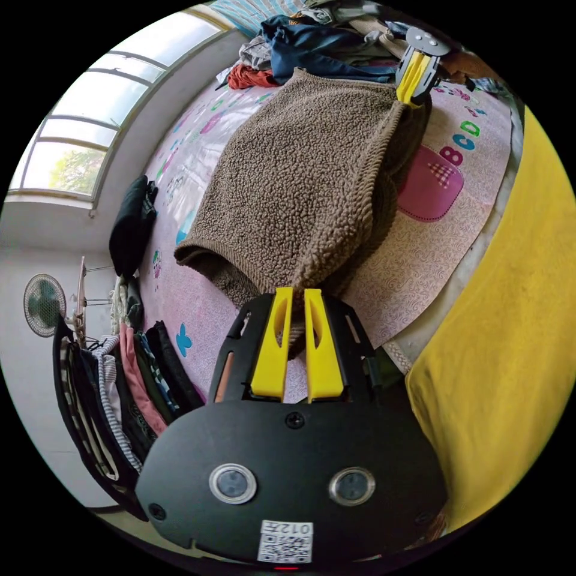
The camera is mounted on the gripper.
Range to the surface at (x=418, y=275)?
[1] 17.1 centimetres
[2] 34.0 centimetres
1

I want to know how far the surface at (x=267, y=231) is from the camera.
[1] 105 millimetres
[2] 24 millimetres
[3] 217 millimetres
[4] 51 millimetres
3

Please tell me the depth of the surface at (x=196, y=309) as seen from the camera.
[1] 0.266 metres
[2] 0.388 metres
2

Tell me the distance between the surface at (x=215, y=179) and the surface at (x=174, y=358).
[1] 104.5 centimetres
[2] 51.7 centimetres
2

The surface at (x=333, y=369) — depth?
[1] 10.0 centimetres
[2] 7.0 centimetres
2

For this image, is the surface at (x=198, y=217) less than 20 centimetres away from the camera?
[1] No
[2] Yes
1

